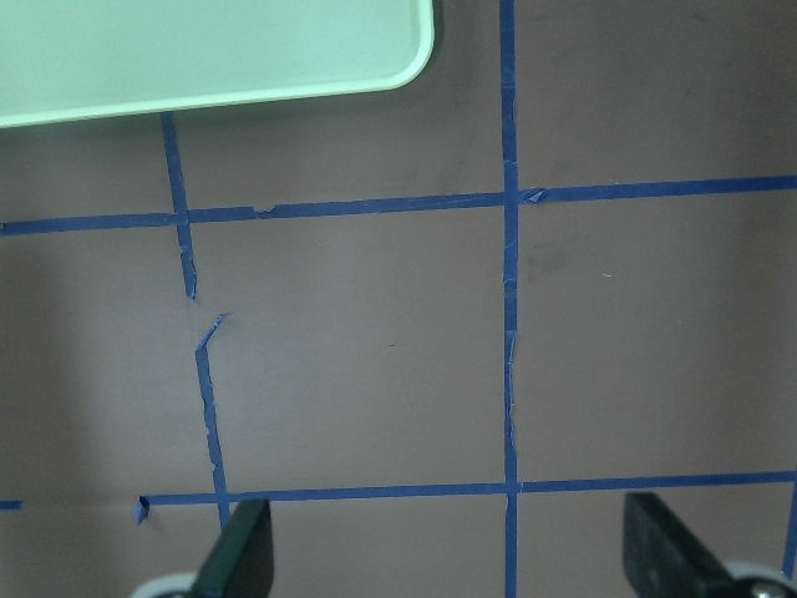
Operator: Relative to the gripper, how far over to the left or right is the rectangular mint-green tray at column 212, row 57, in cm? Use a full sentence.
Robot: The sideways correction needed to align the end effector with the rectangular mint-green tray at column 212, row 57 is 14.4 cm left.
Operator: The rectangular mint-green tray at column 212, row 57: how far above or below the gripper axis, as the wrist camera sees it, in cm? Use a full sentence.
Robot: For the arm to point straight at the rectangular mint-green tray at column 212, row 57, its up/down shift in the gripper's own frame is 19.9 cm up.
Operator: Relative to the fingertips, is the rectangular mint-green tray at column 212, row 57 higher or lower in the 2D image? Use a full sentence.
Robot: In the 2D image, the rectangular mint-green tray at column 212, row 57 appears higher than the fingertips.
